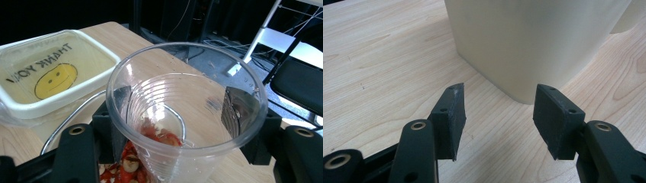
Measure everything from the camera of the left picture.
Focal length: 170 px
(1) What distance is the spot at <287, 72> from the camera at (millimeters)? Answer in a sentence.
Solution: Looking through the camera, the spot at <287, 72> is about 903 millimeters away.
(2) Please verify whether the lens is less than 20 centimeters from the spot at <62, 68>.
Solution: Nope.
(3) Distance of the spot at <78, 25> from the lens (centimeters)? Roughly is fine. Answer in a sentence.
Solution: Looking through the camera, the spot at <78, 25> is about 139 centimeters away.
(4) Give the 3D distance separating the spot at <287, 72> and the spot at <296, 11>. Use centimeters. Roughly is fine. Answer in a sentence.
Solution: The actual distance between the spot at <287, 72> and the spot at <296, 11> is close to 93 centimeters.
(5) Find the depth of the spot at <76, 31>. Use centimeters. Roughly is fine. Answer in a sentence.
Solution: The spot at <76, 31> sits 32 centimeters from the camera.
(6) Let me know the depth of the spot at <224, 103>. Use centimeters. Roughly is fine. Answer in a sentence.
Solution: The camera sees the spot at <224, 103> at a depth of 12 centimeters.
